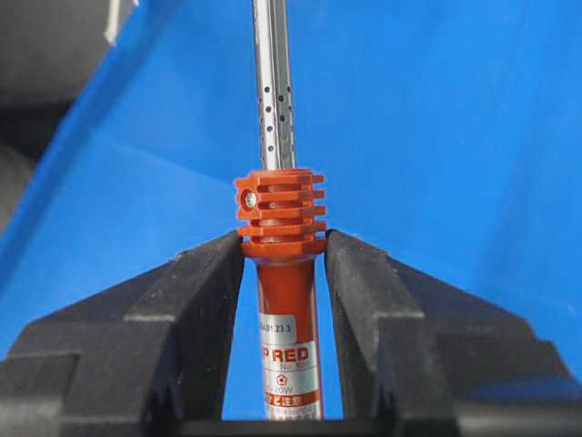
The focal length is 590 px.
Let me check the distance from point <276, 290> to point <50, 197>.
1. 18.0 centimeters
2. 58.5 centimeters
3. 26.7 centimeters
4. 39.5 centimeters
1

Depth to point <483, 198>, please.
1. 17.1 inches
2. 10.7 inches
2

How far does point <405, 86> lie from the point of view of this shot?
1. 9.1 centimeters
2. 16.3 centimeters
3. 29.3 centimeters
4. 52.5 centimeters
3

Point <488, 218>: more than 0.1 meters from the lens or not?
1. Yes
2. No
1

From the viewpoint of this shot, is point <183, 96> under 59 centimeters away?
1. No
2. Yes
2

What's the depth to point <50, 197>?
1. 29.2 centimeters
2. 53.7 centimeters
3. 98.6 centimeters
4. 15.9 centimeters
1

